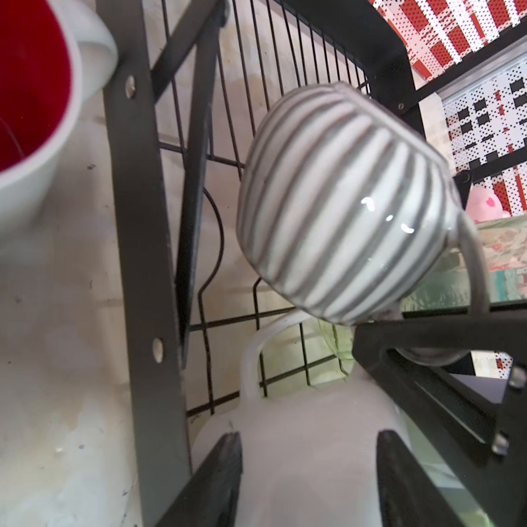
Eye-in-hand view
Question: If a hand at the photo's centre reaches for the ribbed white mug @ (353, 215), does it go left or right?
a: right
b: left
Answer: a

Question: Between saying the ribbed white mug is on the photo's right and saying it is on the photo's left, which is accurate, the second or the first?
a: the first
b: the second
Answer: a

